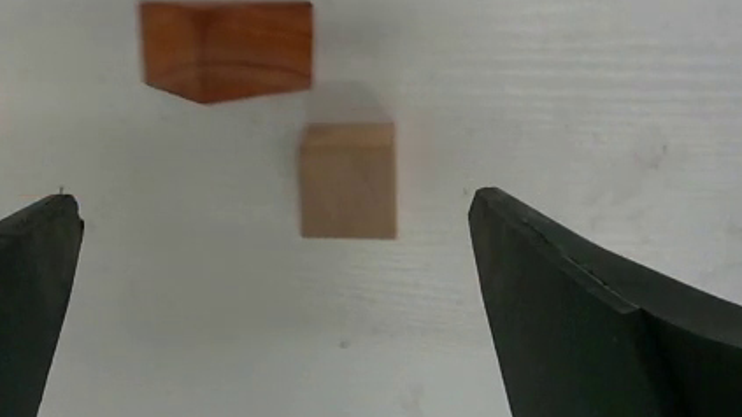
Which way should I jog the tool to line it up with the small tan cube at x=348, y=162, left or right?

Right

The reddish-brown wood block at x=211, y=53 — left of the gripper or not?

Yes

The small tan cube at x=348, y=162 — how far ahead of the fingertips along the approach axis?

1.7 inches

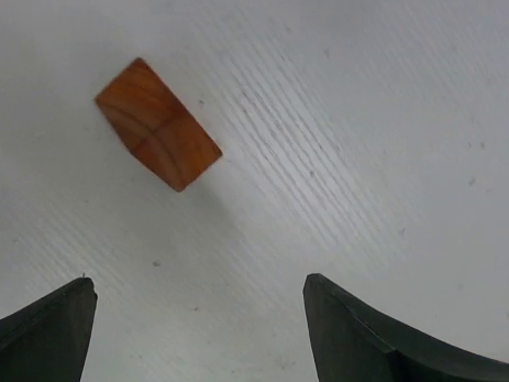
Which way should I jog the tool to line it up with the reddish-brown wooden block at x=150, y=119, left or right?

Left

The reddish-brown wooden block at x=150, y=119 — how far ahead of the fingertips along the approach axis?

2.7 inches

